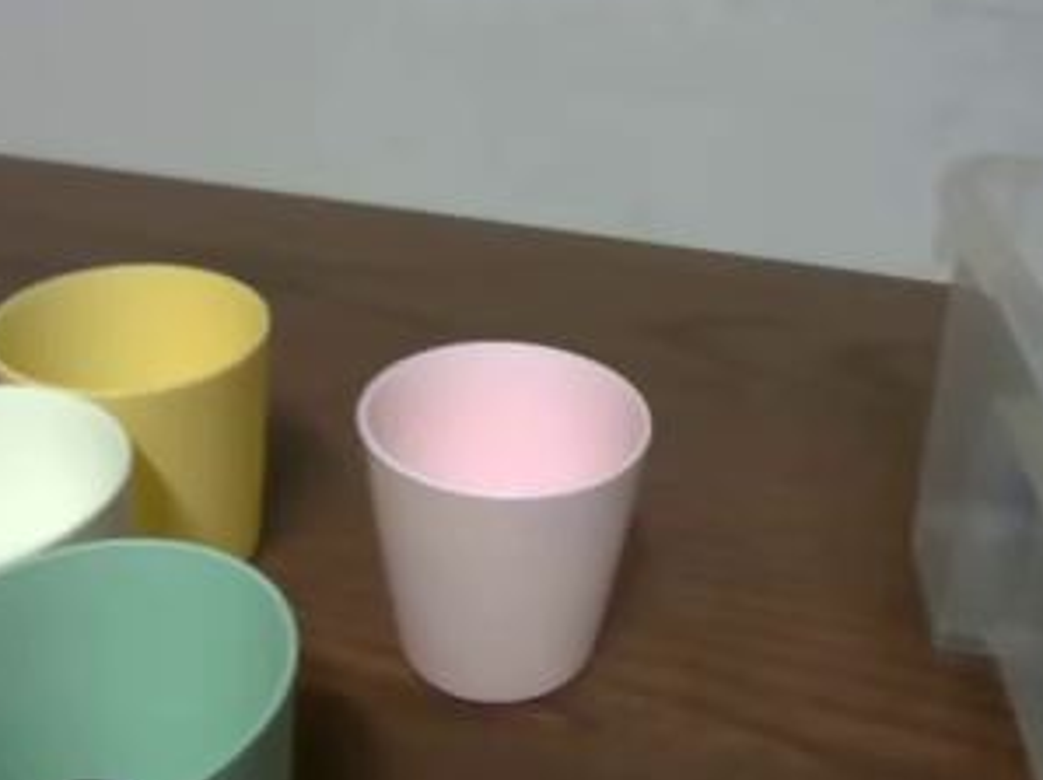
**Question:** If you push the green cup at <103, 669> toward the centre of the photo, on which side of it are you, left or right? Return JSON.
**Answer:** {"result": "left"}

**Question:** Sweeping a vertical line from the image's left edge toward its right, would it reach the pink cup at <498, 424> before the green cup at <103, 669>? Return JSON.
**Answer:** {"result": "no"}

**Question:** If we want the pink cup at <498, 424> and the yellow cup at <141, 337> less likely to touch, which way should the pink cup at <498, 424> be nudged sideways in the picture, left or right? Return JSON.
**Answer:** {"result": "right"}

